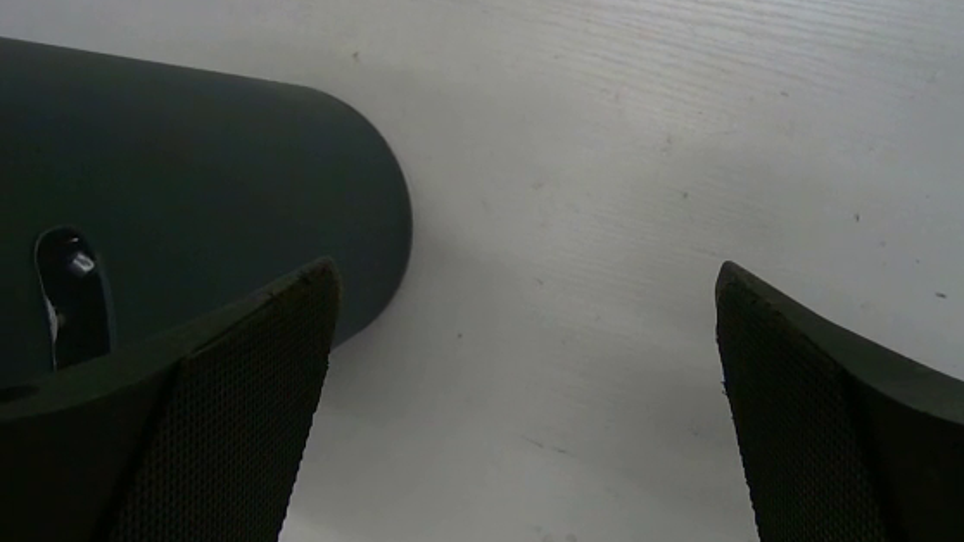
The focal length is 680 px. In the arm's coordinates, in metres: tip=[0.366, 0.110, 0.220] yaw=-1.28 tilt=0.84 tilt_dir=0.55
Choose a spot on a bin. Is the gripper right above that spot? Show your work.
Bin: at (171, 192)
Going straight down, the gripper lands at: (656, 202)
Offset right in the image ≈ -0.133 m
Offset up in the image ≈ 0.013 m
Image right, in the arm's axes = (cos(yaw), sin(yaw)) = (cos(-1.28), sin(-1.28)) = (0.287, -0.958)
Image up, in the arm's axes = (-sin(yaw), cos(yaw)) = (0.958, 0.287)
Move = offset right × image right + offset up × image up = -0.133 × (0.287, -0.958) + 0.013 × (0.958, 0.287) = (-0.026, 0.131) m
Goal = tip + move = (0.366, 0.110) + (-0.026, 0.131) = (0.340, 0.241) m
Distance to move = √((-0.026)² + 0.131²) = 0.134 m
Lined up (within 0.02 m)? 0.134 ≥ 0.02, so no
